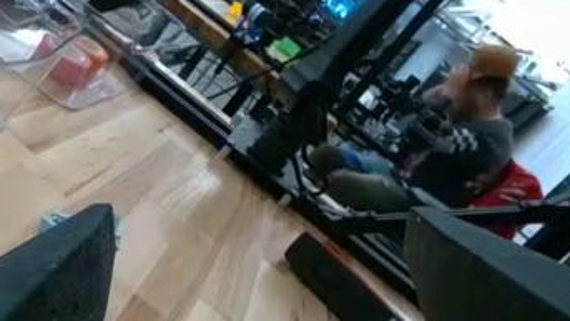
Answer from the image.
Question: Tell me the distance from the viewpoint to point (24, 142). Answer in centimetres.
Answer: 44.9

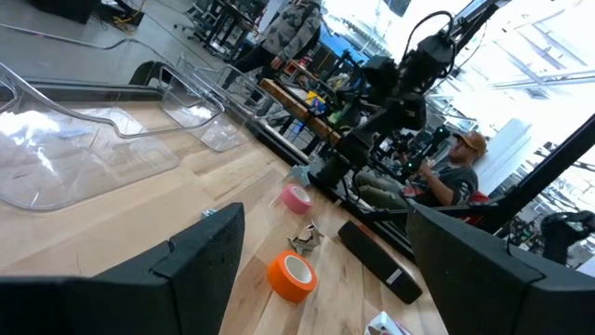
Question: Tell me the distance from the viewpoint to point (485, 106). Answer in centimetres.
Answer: 477.0

